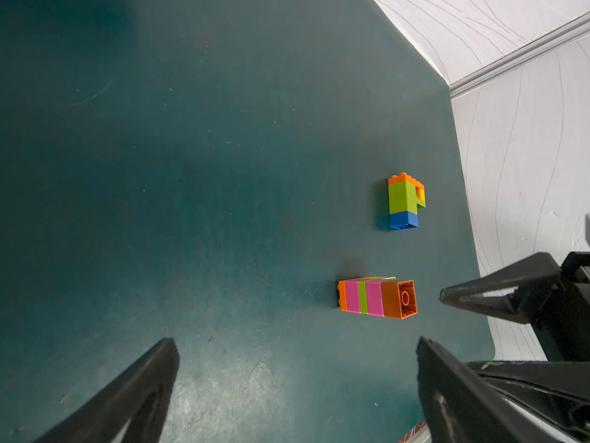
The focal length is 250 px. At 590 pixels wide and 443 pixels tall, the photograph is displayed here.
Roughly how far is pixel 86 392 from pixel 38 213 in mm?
102

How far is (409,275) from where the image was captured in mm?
402

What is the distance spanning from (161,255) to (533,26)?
866 millimetres

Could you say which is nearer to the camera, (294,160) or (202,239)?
(202,239)

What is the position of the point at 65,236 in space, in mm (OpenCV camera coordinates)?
(-139, 8, 153)

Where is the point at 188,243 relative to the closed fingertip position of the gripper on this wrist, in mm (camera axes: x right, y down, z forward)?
(-85, -32, 100)

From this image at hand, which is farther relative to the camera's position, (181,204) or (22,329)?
(181,204)

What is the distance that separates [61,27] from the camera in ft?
0.538

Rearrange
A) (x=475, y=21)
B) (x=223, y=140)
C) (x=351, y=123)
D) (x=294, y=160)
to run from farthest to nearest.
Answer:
(x=475, y=21) > (x=351, y=123) > (x=294, y=160) > (x=223, y=140)

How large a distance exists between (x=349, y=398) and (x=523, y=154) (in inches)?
27.28

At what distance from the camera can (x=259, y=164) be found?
24.9 centimetres

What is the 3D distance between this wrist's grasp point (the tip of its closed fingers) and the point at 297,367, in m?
0.170

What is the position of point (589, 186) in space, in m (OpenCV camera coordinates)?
(0.643, -0.070, 0.523)

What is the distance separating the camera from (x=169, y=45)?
0.208 m

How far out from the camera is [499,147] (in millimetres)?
636

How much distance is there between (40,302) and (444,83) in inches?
34.58

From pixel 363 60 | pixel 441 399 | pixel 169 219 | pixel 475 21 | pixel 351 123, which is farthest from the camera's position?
pixel 475 21

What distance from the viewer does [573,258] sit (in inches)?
6.79

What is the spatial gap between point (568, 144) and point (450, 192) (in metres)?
0.279

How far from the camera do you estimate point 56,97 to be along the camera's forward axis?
15.8 centimetres

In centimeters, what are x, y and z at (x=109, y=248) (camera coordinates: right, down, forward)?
(-12.2, 1.6, 16.5)

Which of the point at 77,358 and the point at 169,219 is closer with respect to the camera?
the point at 77,358

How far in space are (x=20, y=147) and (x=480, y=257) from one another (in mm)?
830

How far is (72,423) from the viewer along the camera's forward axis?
0.198ft

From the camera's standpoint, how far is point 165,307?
0.180m

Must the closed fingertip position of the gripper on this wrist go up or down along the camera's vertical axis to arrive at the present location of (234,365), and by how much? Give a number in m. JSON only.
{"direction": "down", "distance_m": 0.062}

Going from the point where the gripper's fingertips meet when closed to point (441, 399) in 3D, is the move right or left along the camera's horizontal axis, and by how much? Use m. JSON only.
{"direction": "right", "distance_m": 0.047}
